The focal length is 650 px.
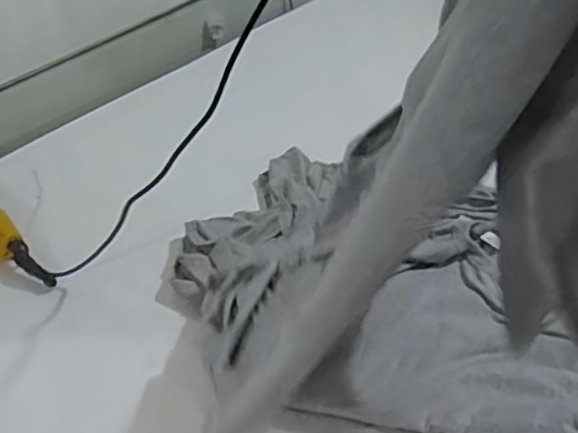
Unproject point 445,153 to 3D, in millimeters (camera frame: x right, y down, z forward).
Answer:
(80, -32, 337)

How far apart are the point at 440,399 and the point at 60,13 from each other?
3.851 ft

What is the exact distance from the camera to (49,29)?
4.634 ft

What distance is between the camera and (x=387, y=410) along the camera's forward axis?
28.83 inches

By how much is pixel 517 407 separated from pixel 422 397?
0.099m

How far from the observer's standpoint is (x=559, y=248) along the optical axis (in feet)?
1.148

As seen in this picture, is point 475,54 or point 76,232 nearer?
point 475,54

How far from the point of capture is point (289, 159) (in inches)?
43.11

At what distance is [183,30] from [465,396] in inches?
49.60

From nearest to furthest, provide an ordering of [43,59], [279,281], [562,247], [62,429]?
[562,247], [279,281], [62,429], [43,59]

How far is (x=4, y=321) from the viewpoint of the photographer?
0.899m

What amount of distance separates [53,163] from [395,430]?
29.71 inches

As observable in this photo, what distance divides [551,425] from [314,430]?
9.69 inches

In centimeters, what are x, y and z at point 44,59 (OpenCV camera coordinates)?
(-54.6, -35.1, 141.9)

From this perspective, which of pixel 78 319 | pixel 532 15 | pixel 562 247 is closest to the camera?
pixel 532 15

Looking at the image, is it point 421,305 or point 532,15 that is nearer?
point 532,15

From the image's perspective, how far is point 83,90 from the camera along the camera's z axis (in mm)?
1513

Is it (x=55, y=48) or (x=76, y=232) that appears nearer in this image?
(x=76, y=232)

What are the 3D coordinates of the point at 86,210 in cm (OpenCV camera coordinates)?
(-33.9, -1.1, 106.7)

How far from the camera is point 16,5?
1.338 metres

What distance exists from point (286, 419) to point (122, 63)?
124.8 centimetres

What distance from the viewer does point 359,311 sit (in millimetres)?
818

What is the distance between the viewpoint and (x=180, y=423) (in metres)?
0.826
